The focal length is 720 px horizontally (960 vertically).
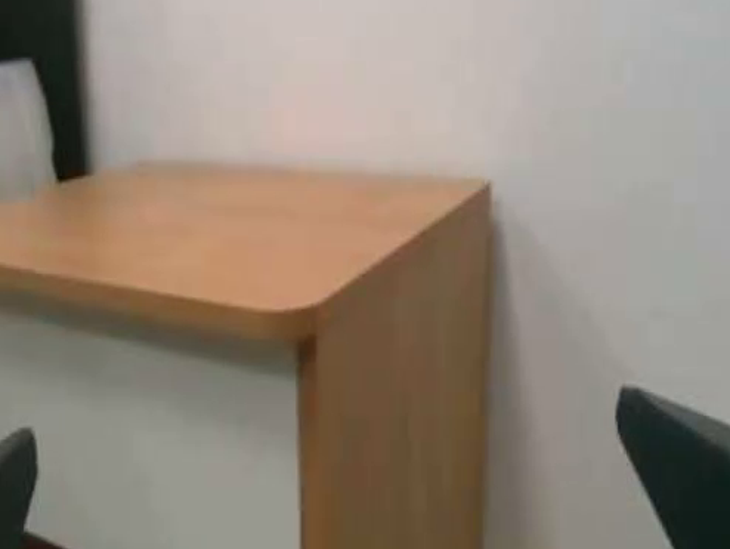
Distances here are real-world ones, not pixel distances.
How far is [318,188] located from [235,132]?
157 mm

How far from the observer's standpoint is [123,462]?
0.452 meters

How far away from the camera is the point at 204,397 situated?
16.20 inches

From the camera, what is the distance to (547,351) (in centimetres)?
66.2

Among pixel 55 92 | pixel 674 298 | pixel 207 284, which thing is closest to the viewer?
pixel 207 284

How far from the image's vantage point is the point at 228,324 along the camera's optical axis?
0.369 m

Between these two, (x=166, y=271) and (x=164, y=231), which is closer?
(x=166, y=271)

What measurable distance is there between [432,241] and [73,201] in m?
0.316

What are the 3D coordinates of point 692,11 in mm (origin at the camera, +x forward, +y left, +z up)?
(571, -236, 143)

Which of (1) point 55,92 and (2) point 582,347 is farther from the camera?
(1) point 55,92

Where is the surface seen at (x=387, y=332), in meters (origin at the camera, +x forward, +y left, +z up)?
(0.461, -0.013, -0.028)

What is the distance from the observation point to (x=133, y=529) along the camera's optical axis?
1.512ft

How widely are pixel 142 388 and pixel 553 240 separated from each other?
37.2 centimetres

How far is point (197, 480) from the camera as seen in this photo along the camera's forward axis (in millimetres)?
428

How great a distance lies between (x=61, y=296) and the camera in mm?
419

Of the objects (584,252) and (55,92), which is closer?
(584,252)

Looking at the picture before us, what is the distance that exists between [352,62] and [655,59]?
10.01 inches

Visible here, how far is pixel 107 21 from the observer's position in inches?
31.29

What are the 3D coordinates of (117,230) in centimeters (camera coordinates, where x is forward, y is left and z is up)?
(51.9, 18.4, 2.5)

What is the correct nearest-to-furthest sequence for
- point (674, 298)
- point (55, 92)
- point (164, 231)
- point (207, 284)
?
1. point (207, 284)
2. point (164, 231)
3. point (674, 298)
4. point (55, 92)

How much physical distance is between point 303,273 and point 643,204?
1.052 ft

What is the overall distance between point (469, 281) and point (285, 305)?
10.60 inches

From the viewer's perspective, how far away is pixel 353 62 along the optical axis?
0.689 meters
